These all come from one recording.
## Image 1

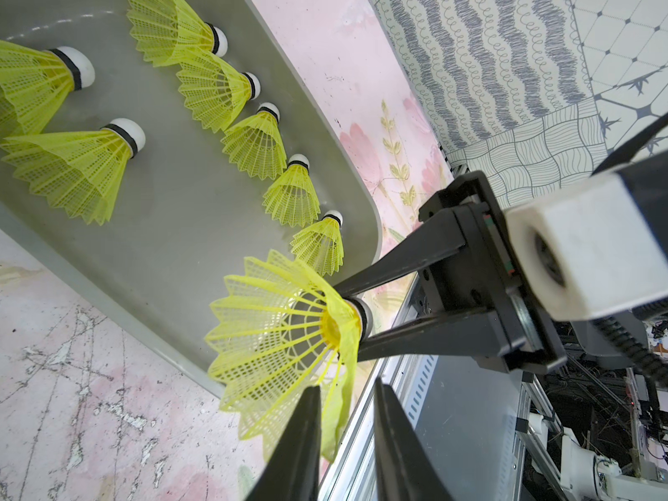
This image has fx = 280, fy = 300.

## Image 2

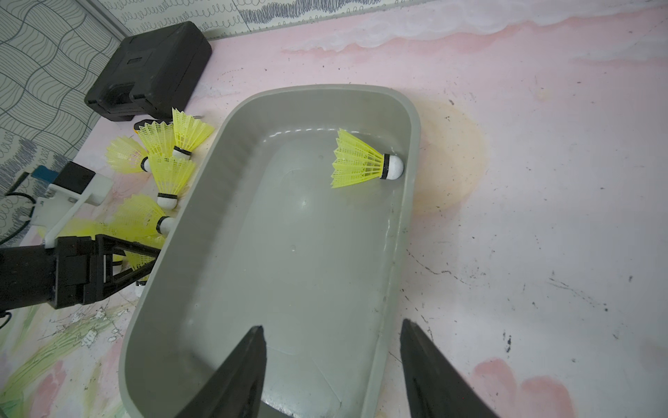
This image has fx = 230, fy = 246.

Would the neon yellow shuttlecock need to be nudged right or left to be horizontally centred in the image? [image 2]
Right.
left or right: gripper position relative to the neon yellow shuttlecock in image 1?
Right.
